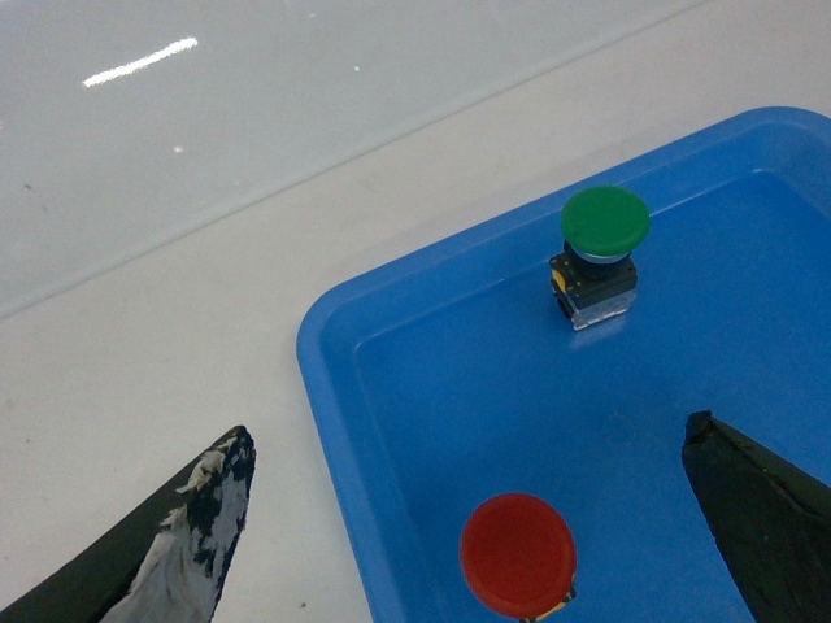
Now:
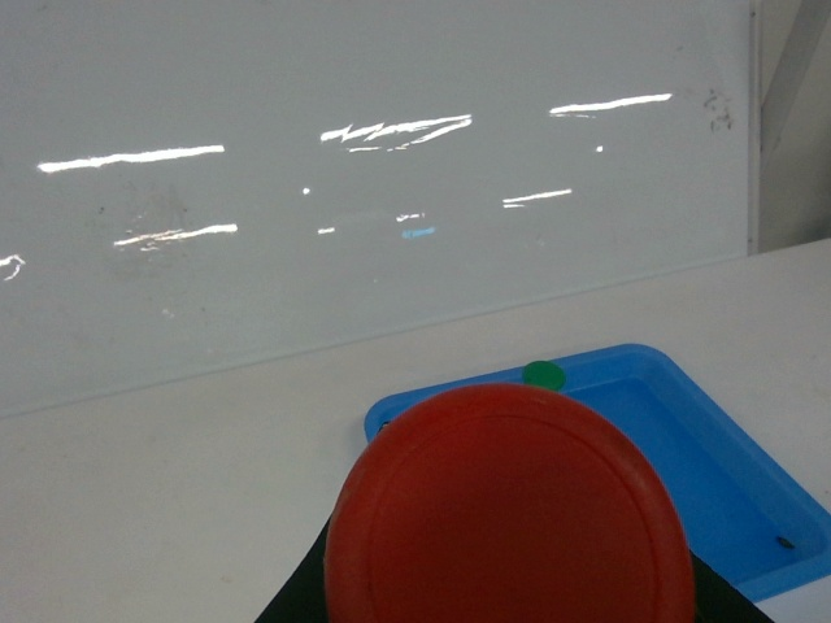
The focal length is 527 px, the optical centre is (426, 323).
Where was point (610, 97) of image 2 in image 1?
out of view
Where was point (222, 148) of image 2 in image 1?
out of view
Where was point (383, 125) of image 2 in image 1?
out of view
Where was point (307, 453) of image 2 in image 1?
[226, 399]
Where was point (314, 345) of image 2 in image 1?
[227, 206]
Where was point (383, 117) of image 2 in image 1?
out of view
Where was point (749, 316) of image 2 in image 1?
out of view
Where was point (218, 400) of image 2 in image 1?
[95, 325]
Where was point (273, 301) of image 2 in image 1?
[132, 149]
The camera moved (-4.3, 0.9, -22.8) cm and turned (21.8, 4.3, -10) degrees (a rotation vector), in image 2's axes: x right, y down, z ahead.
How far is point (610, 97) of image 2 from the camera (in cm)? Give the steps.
In image 1: out of view, so can't triangulate
Depth: about 66.5 cm
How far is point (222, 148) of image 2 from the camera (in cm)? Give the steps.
In image 1: out of view, so can't triangulate
Depth: about 54.7 cm
